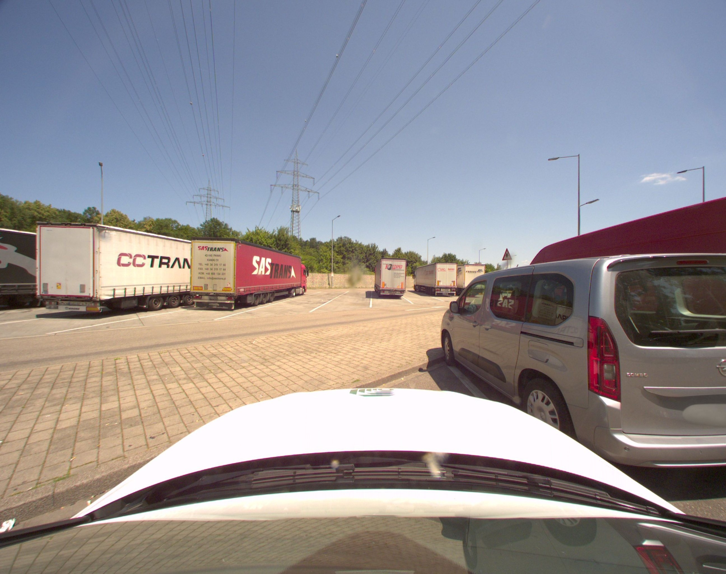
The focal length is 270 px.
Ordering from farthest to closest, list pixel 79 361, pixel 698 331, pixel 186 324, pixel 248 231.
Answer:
pixel 248 231, pixel 186 324, pixel 79 361, pixel 698 331

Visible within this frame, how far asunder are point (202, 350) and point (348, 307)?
13437mm

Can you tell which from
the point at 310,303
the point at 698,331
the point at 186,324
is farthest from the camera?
the point at 310,303

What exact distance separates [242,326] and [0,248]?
546 inches

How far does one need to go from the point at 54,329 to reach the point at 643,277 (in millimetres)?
15274

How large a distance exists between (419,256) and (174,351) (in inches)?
2784

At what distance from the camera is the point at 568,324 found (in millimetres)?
2211

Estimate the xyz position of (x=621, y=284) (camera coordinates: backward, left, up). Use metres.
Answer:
(-2.05, -1.91, 0.01)

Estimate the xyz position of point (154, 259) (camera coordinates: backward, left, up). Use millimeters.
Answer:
(-14367, 11304, 1374)

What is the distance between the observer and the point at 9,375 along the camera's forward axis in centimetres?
413

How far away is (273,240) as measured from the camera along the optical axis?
43752 millimetres

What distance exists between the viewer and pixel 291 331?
8636 mm

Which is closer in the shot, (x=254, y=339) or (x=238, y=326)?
(x=254, y=339)

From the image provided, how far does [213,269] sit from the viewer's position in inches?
594

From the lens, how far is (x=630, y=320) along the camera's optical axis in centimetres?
225

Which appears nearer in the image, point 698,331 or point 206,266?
point 698,331

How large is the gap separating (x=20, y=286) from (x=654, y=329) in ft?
75.7

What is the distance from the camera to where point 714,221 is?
317 centimetres

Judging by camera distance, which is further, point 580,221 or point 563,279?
point 580,221

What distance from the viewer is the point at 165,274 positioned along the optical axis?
15158 millimetres

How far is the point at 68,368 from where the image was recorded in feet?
14.9

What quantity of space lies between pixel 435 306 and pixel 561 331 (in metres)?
17.3

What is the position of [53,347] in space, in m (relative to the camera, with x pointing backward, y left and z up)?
(-6.74, 7.81, -1.53)
